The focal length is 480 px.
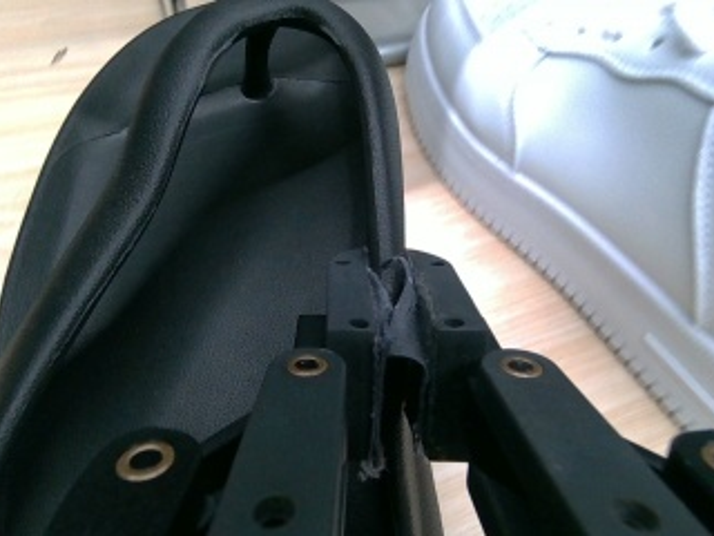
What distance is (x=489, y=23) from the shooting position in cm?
21.0

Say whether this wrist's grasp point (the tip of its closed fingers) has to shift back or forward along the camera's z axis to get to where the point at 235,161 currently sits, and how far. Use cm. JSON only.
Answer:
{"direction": "forward", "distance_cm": 4.9}

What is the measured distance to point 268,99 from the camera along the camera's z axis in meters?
0.17

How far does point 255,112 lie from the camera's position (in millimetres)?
172

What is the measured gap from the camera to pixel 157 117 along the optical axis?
9.5 cm

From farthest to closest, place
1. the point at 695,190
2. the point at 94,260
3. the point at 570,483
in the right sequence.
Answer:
1. the point at 695,190
2. the point at 94,260
3. the point at 570,483

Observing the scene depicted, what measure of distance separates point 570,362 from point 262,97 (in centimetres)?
15.0

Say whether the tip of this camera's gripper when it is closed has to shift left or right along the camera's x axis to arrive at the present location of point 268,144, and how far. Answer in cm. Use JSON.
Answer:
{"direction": "left", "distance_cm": 3.8}

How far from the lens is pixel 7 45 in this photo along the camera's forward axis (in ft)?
0.88

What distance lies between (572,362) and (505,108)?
3.99 inches

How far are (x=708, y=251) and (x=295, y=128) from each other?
0.436 feet

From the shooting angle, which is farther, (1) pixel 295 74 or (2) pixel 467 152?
(2) pixel 467 152

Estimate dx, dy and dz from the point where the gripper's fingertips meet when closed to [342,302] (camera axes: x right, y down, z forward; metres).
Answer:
(-0.010, 0.000, -0.025)

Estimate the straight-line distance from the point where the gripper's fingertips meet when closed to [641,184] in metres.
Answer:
0.10

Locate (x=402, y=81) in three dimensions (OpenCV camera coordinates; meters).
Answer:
(0.026, -0.106, 0.274)

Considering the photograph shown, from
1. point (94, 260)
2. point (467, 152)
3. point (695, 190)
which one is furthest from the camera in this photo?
point (467, 152)

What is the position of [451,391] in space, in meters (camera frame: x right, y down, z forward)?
(0.015, 0.020, 0.078)

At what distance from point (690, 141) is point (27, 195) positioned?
24.7 centimetres

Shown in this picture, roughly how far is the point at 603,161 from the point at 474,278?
64mm

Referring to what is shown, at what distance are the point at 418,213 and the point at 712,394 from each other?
124 mm

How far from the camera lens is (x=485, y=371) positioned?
2.82 inches

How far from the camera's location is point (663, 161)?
0.481 ft

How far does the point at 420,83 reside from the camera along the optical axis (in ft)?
0.78

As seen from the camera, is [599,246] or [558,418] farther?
[599,246]

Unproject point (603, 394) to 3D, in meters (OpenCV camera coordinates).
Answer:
(0.088, 0.045, 0.175)

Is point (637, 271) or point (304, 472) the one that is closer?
point (304, 472)

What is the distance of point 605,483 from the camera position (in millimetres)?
52
